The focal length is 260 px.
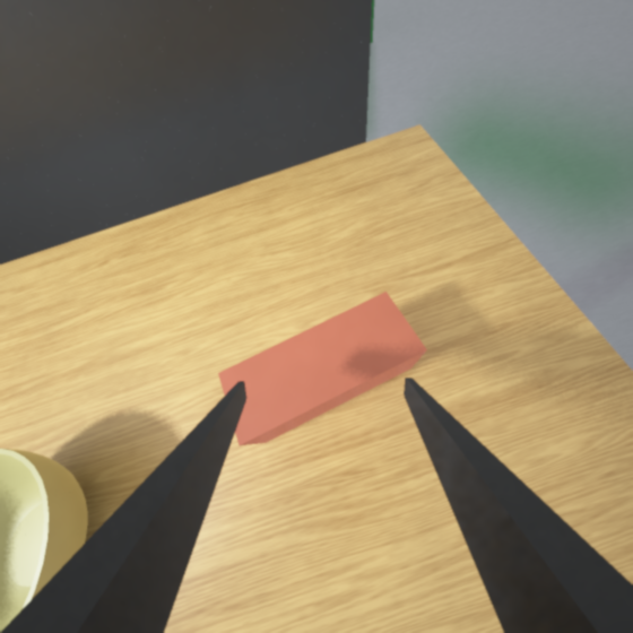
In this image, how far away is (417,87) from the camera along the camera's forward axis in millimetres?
1662

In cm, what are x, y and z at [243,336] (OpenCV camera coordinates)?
(-7.5, 2.0, 26.9)

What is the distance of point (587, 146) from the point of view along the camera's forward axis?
1281 mm

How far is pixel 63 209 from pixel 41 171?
81 millimetres

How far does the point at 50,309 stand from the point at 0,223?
39.8 centimetres

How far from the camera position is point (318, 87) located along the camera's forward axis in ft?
1.567

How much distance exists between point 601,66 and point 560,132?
67.0cm

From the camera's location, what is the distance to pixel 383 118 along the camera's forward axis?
62.21 inches

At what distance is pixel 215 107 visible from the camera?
45.8cm

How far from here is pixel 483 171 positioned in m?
1.303

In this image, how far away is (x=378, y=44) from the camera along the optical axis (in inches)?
76.61

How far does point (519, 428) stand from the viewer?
0.672 feet

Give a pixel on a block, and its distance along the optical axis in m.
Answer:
[322, 369], 0.186 m

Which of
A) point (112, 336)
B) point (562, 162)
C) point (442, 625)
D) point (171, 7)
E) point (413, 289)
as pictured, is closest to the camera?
point (442, 625)

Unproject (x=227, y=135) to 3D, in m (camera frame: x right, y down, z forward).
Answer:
(-0.170, -0.349, 0.500)

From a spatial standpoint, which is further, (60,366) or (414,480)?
(60,366)

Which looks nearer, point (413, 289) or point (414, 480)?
point (414, 480)

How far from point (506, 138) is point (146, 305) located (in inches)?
73.21
